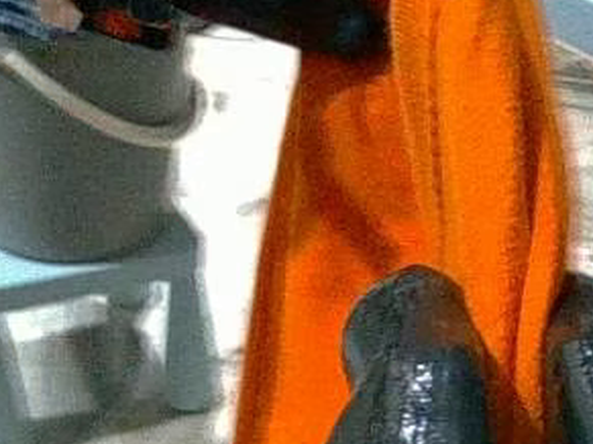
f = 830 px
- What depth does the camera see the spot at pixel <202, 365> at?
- Close to 112.6 centimetres.
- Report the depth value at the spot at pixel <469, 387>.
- Its depth is about 6.5 centimetres.
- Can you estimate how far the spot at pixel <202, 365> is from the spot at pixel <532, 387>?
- Estimated: 107.8 centimetres.
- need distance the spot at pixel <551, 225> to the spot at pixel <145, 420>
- It comes to 111.7 centimetres.
